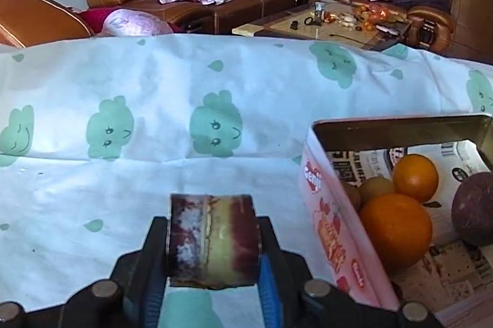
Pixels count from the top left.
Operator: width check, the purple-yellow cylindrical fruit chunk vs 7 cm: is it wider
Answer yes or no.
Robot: No
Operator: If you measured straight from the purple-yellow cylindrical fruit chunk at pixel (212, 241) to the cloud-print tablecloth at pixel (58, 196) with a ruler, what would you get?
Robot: 17.2 cm
